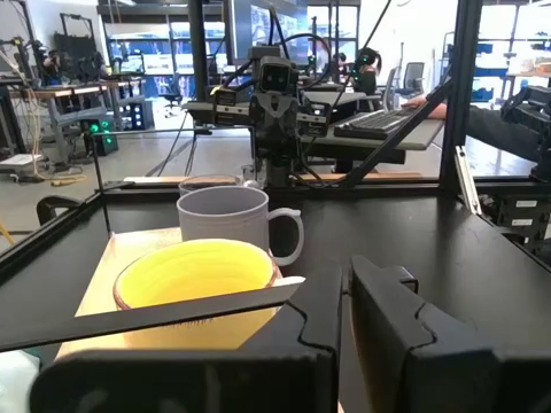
depth of the surface at (57, 328)
a: 2.8 inches
b: 4.8 inches
Answer: b: 4.8 inches
depth of the surface at (397, 378)
a: 1.3 inches
b: 2.5 inches
Answer: b: 2.5 inches
depth of the surface at (51, 118)
a: 83.2 inches
b: 316.0 inches
c: 162.1 inches
Answer: c: 162.1 inches
depth of the surface at (8, 226)
a: 177.9 inches
b: 48.8 inches
c: 115.6 inches
d: 75.1 inches
Answer: c: 115.6 inches
